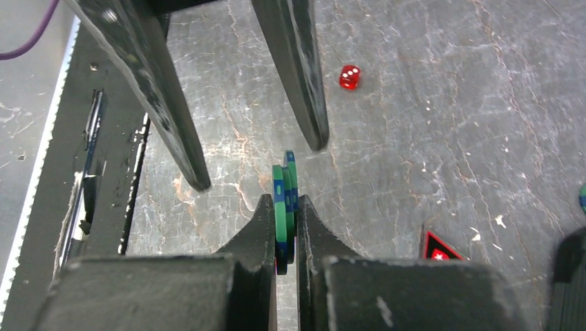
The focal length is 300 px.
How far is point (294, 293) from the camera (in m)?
0.048
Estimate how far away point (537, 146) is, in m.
0.266
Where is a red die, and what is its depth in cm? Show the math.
Location: (350, 72)
Opposite edges: (346, 88), (352, 66)
Span in the image = sqrt((352 - 346)^2 + (88 - 66)^2) = 23 px
True span: about 2.2 cm
Distance from the camera = focal length * true span / span in the image = 300 * 2.2 / 23 = 28.7 cm
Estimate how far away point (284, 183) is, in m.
0.120
